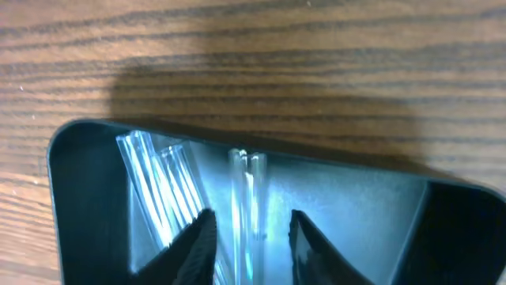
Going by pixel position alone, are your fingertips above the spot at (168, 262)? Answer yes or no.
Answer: Yes
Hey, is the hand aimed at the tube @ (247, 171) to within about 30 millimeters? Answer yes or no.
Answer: Yes
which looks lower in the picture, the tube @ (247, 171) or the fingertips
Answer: The fingertips
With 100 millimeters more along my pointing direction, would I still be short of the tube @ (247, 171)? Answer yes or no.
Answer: No
